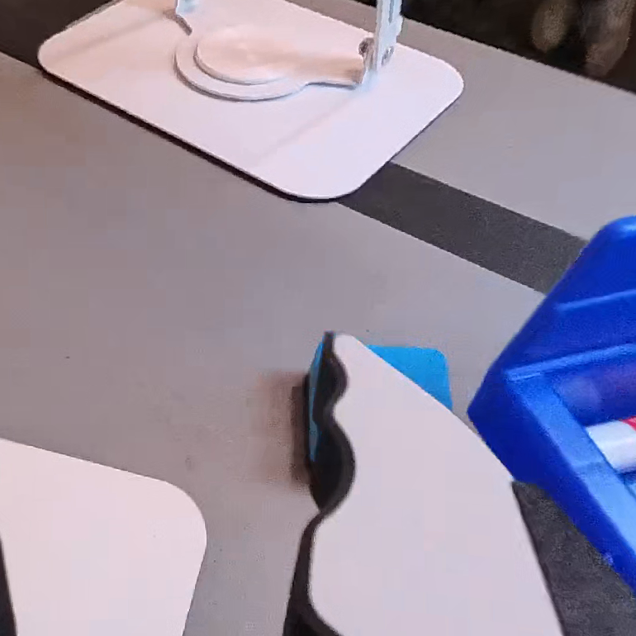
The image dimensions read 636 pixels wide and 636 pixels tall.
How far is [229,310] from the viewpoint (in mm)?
297

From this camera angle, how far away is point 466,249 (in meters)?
0.351

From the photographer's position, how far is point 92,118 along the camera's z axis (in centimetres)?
37.7

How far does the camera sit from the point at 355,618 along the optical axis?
0.072 metres

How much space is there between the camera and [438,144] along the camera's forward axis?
1.334 feet

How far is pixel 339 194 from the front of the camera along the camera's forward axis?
1.179 feet

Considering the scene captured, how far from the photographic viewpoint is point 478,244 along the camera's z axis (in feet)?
1.167
